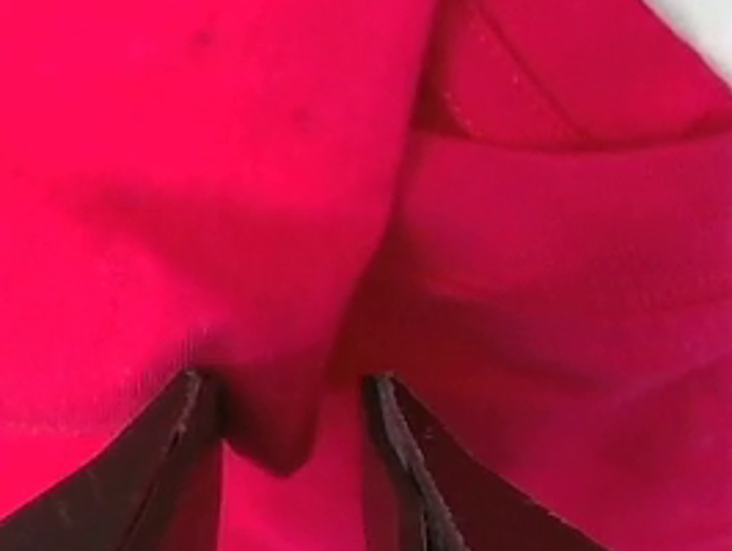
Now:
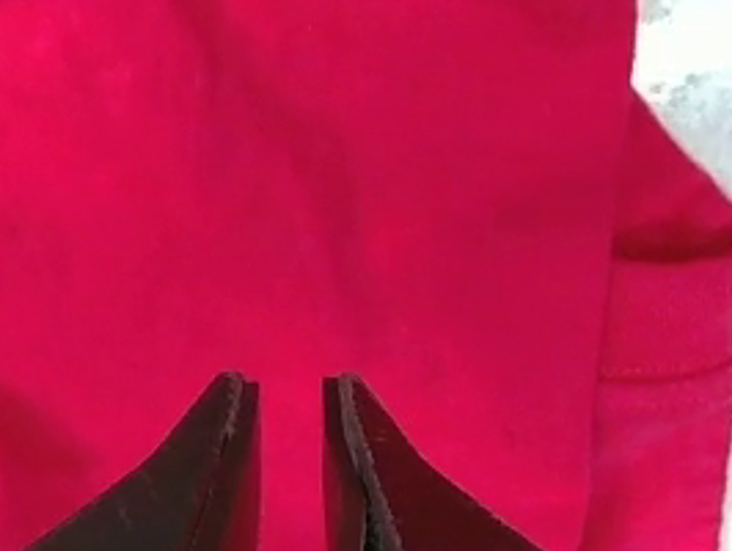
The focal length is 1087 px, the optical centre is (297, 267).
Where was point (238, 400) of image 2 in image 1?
on the gripper
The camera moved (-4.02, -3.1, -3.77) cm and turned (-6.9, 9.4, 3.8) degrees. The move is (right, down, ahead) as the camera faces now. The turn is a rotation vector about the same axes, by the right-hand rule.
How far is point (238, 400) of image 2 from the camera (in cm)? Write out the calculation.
In image 1: it moves with the camera, so can't triangulate
Depth ≈ 13.1 cm
